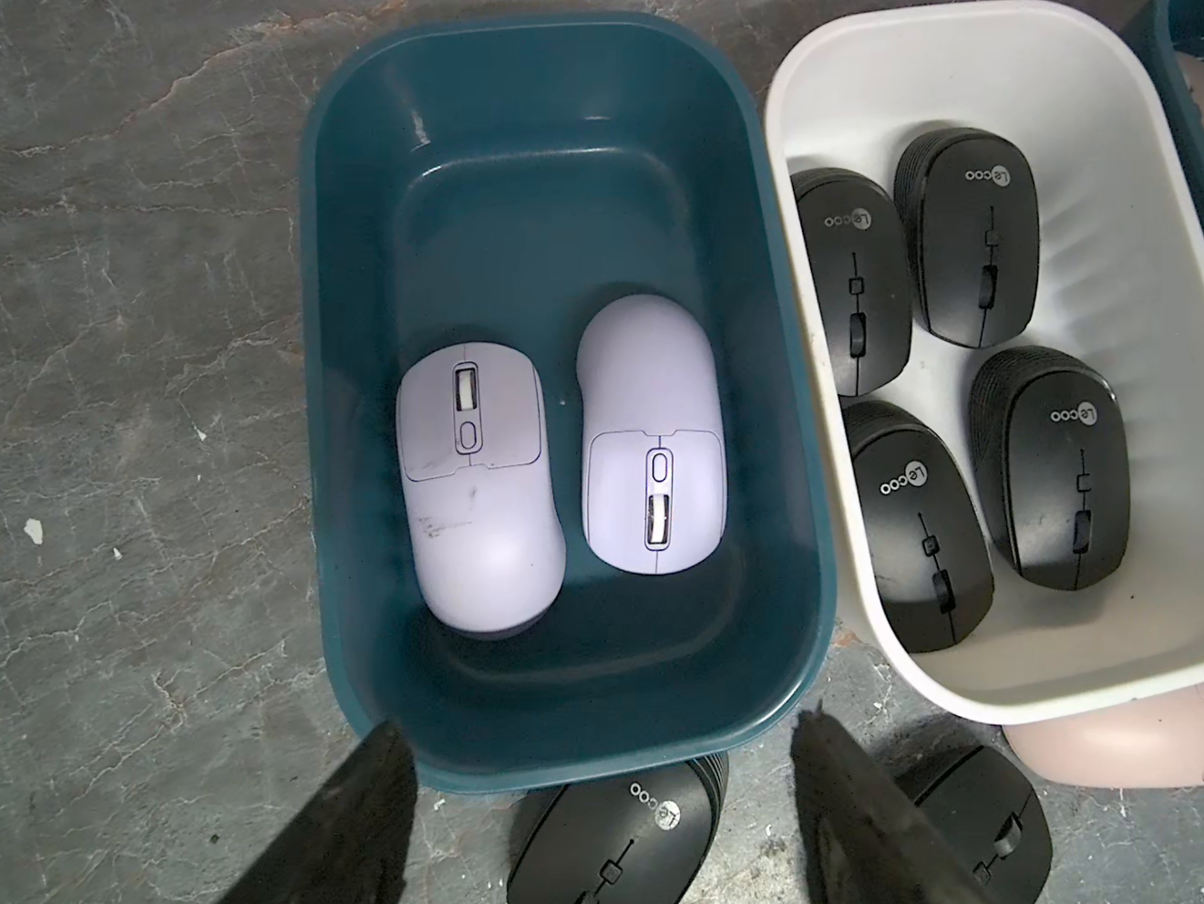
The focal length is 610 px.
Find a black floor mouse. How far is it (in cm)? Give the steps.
Location: (622, 835)
Opposite edges: (549, 804), (686, 889)
Size in pixels = sqrt((686 - 549)^2 + (889 - 804)^2) = 161 px
Real size: about 5.7 cm
Distance from the camera = focal length * real size / size in pixels = 610 * 5.7 / 161 = 21.6 cm
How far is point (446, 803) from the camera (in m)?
0.244
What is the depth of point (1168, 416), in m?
0.247
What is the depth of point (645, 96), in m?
0.258
